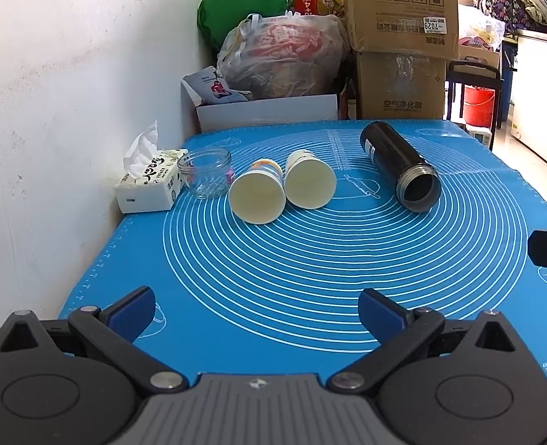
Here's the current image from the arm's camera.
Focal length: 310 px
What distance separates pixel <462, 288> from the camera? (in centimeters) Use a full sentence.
Pixel <462, 288> lies at roughly 25.5 cm from the camera.
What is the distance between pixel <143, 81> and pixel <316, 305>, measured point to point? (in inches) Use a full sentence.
As the crow flies, pixel <143, 81> to pixel <316, 305> is 20.0 in.
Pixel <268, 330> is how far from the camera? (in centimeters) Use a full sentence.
The range from the camera to pixel <268, 330> is 25.2 cm.
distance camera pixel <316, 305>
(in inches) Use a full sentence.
The z-distance from the camera to pixel <316, 305> is 10.6 in.
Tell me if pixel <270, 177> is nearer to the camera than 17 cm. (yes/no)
no
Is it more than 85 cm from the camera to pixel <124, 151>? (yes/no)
no
